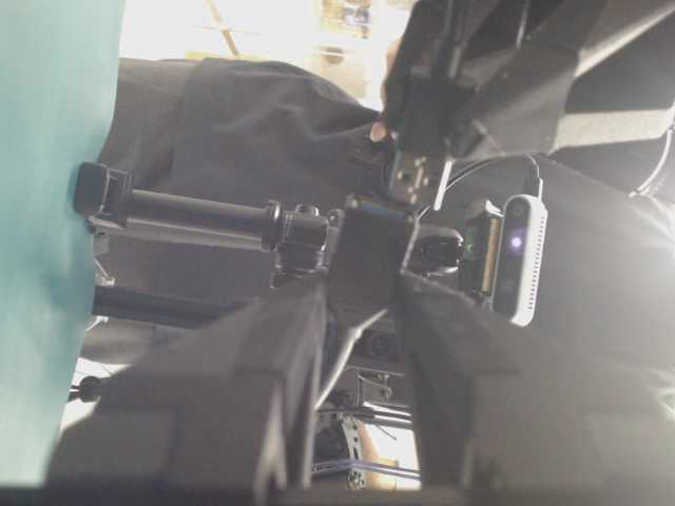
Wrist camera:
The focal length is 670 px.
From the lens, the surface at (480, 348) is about 9 centimeters away.
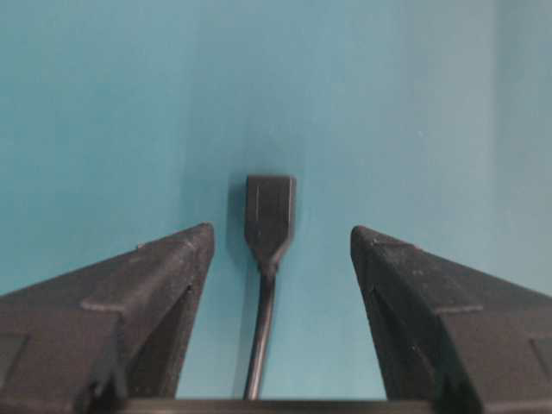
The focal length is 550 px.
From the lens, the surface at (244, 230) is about 20 centimeters away.
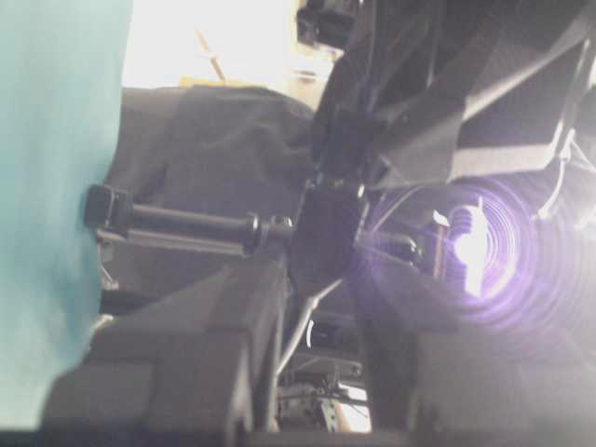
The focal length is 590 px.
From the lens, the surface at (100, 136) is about 49 centimeters away.
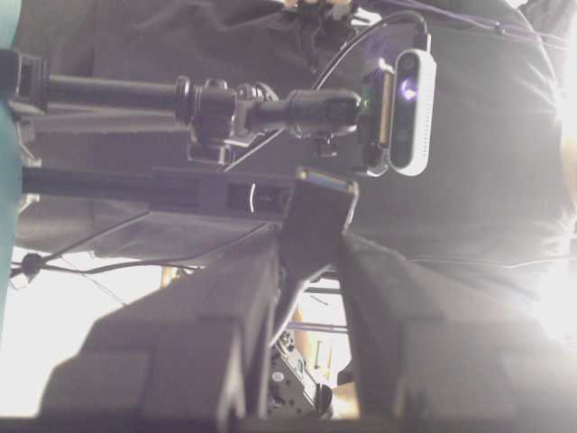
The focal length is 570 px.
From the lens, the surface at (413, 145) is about 43 centimeters away.
